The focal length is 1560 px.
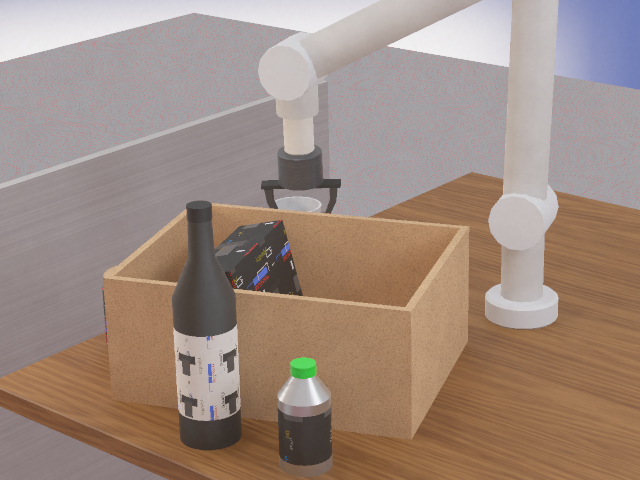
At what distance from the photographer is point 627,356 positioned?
82.91 inches

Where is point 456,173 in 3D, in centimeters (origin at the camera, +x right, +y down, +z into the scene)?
(50.1, -24.4, 572.9)

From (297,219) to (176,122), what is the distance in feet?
14.190

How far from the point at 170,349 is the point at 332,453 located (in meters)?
0.252

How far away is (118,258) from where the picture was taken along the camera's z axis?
2707mm

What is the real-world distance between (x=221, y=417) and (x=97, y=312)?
0.870 meters

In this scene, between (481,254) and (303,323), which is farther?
(481,254)

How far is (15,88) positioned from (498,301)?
5119 millimetres

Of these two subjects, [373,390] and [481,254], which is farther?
[481,254]

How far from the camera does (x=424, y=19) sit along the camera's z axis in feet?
6.908

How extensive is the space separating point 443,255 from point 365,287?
19.9cm

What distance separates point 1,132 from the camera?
6.353m

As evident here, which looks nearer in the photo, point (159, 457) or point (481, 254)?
point (159, 457)

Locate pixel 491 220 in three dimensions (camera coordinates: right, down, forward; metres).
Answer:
(0.237, -0.027, 2.158)

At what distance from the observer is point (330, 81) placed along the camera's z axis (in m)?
6.993

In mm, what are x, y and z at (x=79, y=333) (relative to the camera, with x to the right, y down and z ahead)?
(-412, 160, 2673)

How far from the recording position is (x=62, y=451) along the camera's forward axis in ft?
8.866

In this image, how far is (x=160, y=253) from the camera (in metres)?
2.097

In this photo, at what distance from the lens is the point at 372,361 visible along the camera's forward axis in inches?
73.88

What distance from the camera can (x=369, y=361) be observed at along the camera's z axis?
1.878m

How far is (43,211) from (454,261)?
32.12 inches
